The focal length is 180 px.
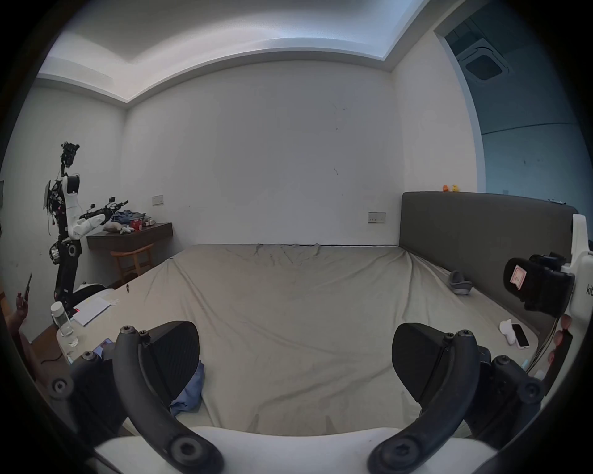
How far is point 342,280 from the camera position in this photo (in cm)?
86.6

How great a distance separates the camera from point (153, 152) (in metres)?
1.327

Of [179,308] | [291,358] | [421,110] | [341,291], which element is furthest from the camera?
[421,110]

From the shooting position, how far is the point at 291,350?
0.441 m

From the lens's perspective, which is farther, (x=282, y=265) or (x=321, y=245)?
(x=321, y=245)

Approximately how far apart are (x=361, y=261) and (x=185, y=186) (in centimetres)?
167.9

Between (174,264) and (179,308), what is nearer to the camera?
(179,308)

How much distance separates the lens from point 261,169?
4.613 ft

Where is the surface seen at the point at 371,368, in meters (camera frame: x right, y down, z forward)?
(0.196, 0.345, 0.350)

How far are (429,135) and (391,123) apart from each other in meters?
0.454

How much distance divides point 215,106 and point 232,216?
1.114 metres

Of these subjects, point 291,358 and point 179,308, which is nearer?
point 291,358

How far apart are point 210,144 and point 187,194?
52.7 centimetres

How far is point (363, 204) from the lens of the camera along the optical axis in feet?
4.777

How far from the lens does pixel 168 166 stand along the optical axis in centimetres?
137.7

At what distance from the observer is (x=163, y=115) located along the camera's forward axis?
1.231 metres

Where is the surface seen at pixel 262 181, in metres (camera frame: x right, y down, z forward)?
(-0.294, -0.482, 1.427)

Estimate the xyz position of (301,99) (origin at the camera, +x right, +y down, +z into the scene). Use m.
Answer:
(0.039, -1.236, 1.253)

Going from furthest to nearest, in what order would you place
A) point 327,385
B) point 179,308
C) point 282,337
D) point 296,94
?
point 296,94
point 179,308
point 282,337
point 327,385

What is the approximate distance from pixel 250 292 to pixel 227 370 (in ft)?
1.375

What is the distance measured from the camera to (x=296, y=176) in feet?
4.646

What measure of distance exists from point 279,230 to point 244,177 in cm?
56.1

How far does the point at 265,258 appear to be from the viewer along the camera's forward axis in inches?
47.63
